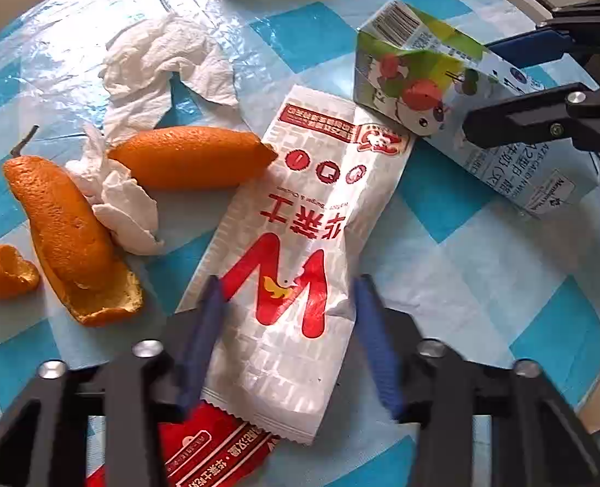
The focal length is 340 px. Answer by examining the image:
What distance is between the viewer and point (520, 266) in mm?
133

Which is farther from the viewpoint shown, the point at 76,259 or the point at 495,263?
the point at 495,263

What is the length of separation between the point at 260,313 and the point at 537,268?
12.9 centimetres

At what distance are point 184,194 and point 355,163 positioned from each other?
7.6 cm

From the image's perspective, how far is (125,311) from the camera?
0.352 feet

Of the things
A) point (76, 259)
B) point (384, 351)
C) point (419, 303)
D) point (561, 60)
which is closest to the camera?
point (384, 351)

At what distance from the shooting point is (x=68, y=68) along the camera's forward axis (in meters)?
0.167

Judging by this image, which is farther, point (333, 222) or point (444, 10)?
point (444, 10)

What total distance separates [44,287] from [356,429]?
0.148 meters

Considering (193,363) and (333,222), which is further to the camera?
(333,222)

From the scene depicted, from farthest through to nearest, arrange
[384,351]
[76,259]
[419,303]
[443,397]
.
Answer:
[419,303]
[76,259]
[384,351]
[443,397]

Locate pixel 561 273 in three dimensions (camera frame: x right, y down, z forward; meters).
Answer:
(0.130, 0.020, 0.131)

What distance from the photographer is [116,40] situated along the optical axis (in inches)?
6.72

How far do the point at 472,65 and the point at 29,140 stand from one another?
0.242 metres

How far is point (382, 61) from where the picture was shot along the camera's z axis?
122 millimetres

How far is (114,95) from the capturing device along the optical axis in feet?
0.482

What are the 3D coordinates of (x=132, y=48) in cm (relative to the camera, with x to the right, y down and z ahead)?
(-9.6, -10.8, 15.1)

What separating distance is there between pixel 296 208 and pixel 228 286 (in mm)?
42

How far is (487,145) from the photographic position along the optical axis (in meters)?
0.115

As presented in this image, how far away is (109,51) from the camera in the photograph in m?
0.162

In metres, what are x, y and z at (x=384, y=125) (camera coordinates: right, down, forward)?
(0.039, -0.053, 0.144)

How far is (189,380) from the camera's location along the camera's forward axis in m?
0.074

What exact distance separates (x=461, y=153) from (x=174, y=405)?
14.0 centimetres
